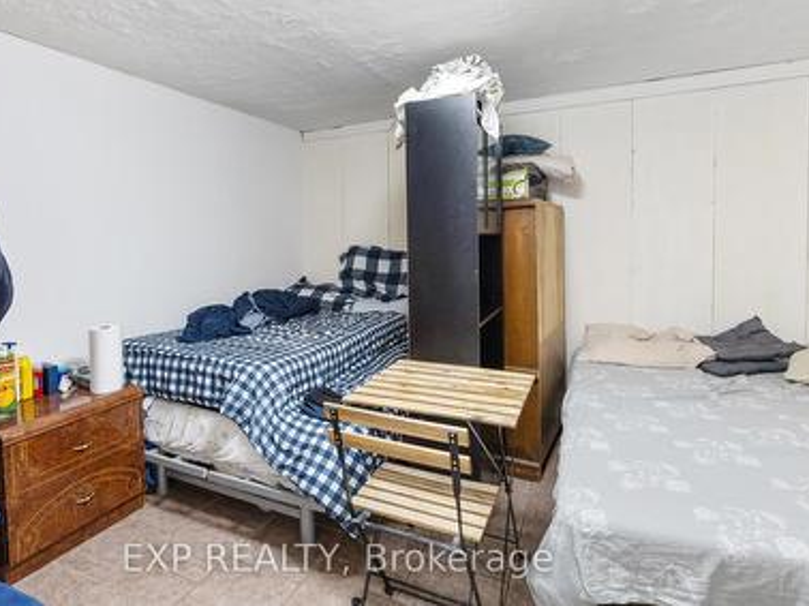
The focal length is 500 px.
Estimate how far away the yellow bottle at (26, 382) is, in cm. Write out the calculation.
Edges: (25, 355), (27, 401)
Actual size: about 20.5 cm
Size in pixels = sqrt((27 - 25)^2 + (401 - 355)^2) = 46 px
Depth = focal length * actual size / size in pixels = 500 * 20.5 / 46 = 222.8 cm
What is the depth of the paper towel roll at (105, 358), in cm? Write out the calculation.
Edges: (106, 323), (107, 394)
Actual size: about 32.7 cm
Size in pixels = sqrt((107 - 106)^2 + (394 - 323)^2) = 71 px
Depth = focal length * actual size / size in pixels = 500 * 32.7 / 71 = 230.3 cm
